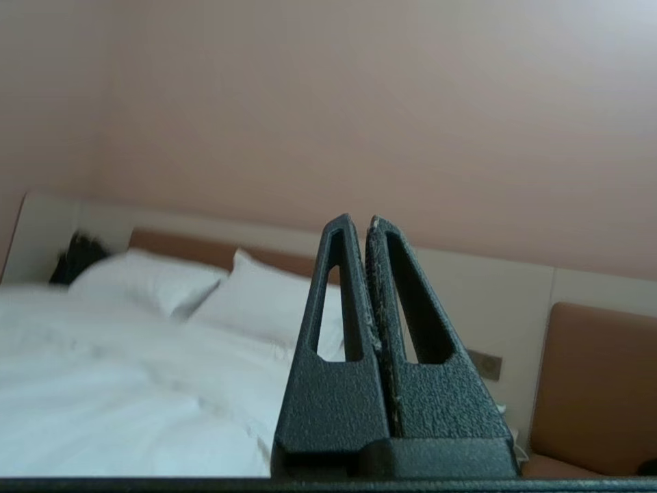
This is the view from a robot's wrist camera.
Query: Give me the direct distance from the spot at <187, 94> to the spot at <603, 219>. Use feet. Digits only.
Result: 7.3
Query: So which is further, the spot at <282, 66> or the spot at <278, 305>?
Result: spot at <282, 66>
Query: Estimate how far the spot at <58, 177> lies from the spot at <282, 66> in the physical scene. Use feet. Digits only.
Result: 5.3
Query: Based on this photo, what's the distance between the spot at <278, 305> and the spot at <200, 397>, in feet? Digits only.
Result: 2.3
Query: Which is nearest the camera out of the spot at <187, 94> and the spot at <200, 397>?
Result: spot at <200, 397>
